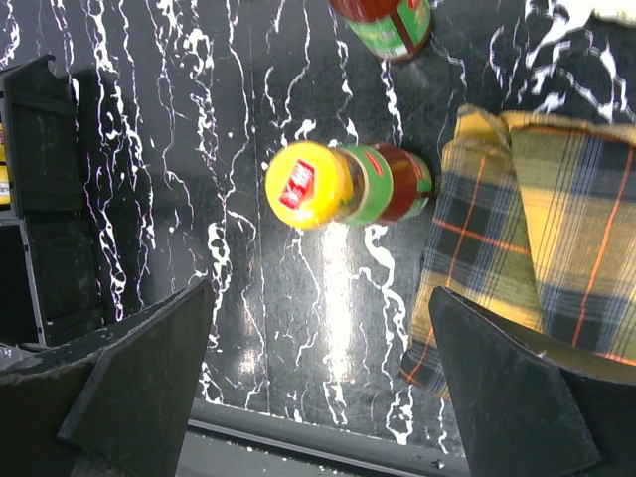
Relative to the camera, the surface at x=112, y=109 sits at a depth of 44cm.
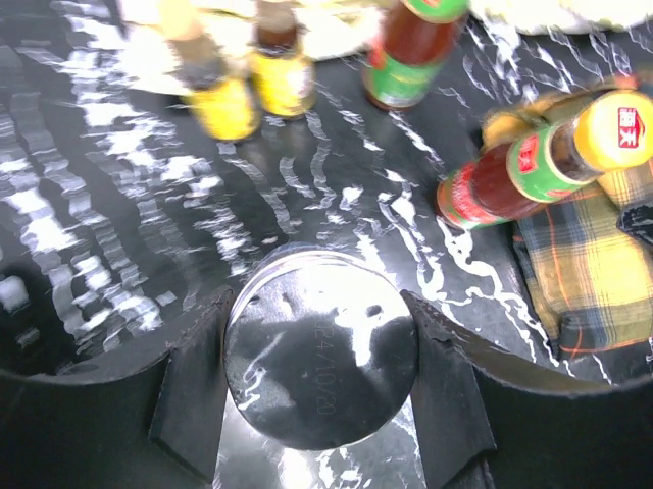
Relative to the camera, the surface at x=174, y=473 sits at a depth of 8cm.
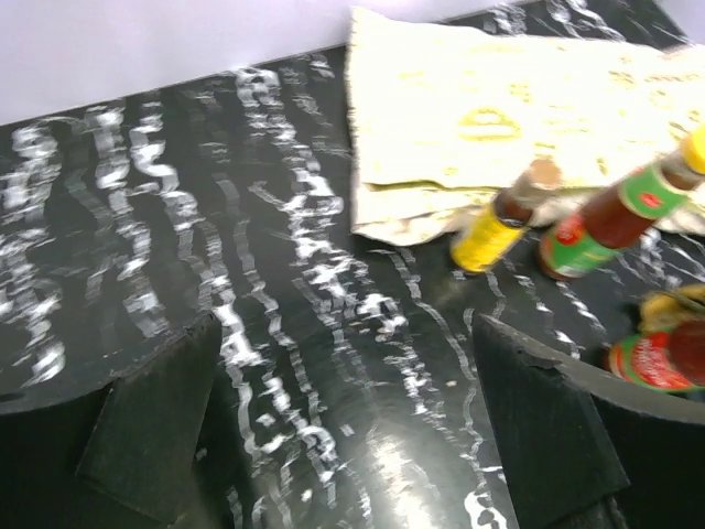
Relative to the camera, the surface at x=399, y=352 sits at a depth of 39cm.
